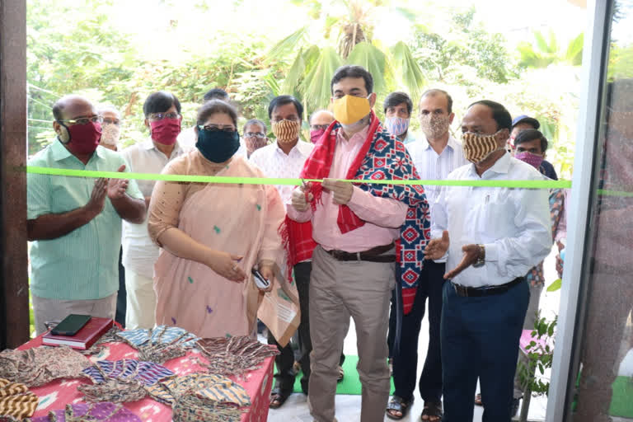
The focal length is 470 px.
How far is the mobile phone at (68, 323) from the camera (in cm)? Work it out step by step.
Edge pixels: (50, 332), (91, 317)
Actual span across the view ≈ 16.6 cm
Span in the image = √((91 - 50)² + (332 - 317)²) = 44 px
Depth = focal length · actual span / span in the image = 470 · 16.6 / 44 = 177.3 cm
